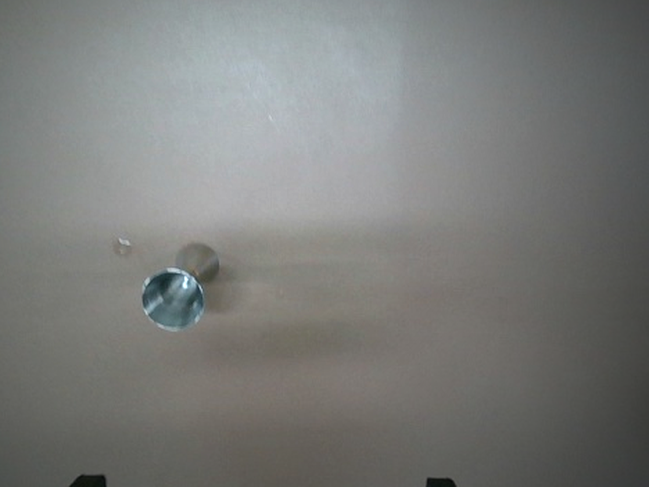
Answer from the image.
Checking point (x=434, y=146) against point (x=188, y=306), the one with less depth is point (x=188, y=306).
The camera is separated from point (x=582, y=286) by fifty-four centimetres.
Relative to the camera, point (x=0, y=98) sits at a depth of forty-seven centimetres.
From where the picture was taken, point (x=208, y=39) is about forty-seven centimetres away.
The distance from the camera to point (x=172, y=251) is fifty-one centimetres.
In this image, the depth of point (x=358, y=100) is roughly forty-nine centimetres.
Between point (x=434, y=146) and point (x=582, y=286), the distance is twenty-one centimetres.
